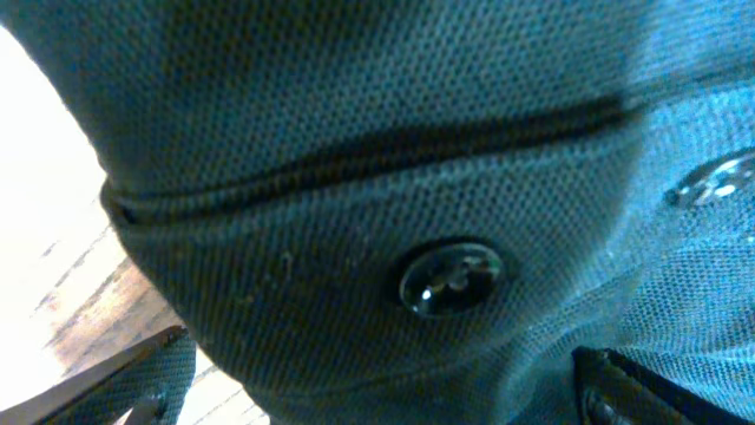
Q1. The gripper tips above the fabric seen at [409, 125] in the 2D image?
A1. no

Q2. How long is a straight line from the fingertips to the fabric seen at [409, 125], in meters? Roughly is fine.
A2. 0.06m

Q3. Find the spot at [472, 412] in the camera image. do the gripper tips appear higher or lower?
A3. higher

